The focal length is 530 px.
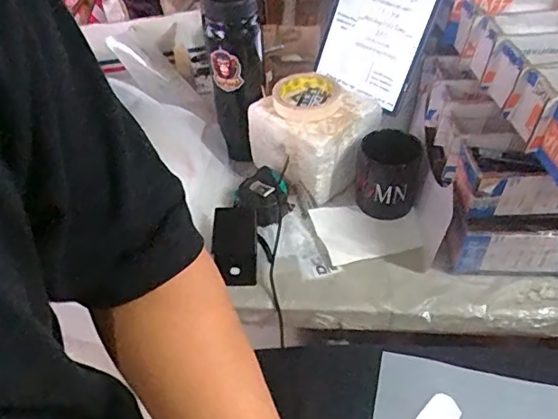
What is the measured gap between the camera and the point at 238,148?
814 mm

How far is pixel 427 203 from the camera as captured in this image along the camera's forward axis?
67.5 centimetres

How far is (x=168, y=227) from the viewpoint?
34.8 centimetres

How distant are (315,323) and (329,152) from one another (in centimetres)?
22.2

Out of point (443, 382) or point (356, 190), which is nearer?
point (443, 382)

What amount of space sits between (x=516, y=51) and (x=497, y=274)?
26.5 centimetres

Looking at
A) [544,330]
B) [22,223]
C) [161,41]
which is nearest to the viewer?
[22,223]

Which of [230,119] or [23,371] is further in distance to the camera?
[230,119]

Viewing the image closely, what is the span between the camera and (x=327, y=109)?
728 mm

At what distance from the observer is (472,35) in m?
0.657

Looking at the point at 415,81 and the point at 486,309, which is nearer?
the point at 486,309

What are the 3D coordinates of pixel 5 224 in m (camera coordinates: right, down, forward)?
(-0.120, 0.006, 0.236)

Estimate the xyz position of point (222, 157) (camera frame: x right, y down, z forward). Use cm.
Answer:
(-8.5, -7.8, 80.2)

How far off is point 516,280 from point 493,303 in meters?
0.047

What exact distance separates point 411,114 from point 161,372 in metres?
0.598

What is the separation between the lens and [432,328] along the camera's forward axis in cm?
62.2

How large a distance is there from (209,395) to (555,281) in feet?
1.646

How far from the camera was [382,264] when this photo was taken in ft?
2.207

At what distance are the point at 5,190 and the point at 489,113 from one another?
1.836ft

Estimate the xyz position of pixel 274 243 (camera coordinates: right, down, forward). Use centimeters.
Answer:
(-0.5, 4.5, 71.6)

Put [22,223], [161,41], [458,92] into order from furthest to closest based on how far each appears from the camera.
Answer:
[161,41] → [458,92] → [22,223]

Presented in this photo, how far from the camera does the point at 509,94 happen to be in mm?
615

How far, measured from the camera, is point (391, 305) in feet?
2.060
